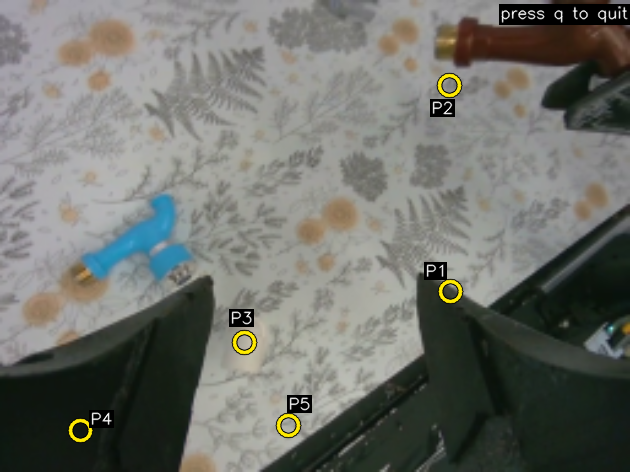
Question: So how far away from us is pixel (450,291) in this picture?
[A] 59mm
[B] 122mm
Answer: [B]

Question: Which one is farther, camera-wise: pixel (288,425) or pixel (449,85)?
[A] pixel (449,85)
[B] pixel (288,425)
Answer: [A]

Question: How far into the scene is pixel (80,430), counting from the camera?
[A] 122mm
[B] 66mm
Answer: [B]

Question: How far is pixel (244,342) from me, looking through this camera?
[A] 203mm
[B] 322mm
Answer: [B]

